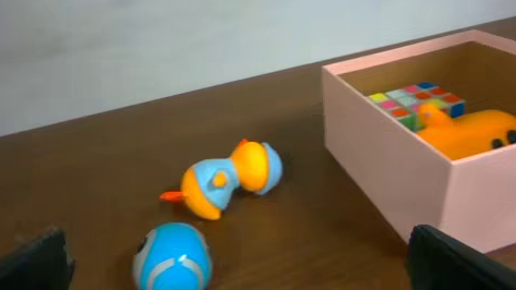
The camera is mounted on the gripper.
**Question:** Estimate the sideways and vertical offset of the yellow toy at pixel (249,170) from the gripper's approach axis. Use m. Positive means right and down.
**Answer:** 0.008, 0.124

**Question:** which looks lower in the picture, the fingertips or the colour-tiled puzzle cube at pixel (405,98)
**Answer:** The fingertips

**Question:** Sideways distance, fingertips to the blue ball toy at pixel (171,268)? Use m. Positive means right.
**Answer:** -0.048

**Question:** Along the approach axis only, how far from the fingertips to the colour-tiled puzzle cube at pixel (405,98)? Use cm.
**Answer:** 27.8

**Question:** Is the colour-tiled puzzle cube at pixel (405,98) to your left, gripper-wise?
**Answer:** No

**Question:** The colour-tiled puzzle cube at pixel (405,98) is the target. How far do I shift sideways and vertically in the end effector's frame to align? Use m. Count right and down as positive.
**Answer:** 0.174, 0.072

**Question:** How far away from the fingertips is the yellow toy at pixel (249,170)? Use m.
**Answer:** 0.252

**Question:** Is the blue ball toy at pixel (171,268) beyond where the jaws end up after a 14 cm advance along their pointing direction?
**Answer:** No

